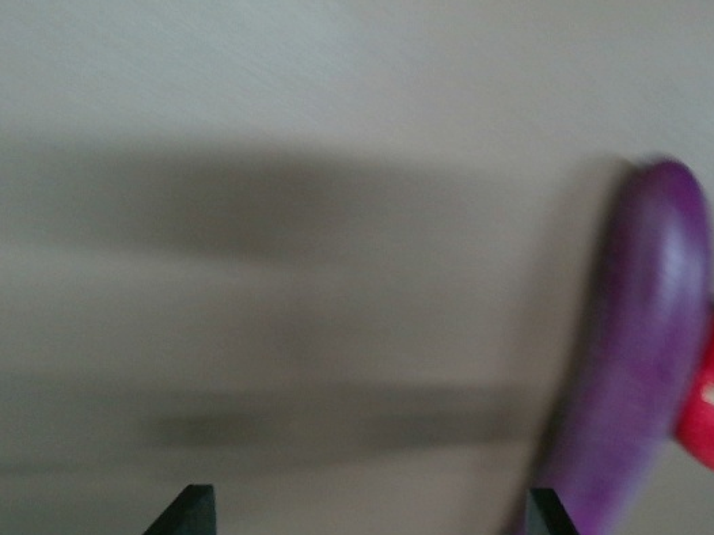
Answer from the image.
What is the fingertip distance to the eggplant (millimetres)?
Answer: 119
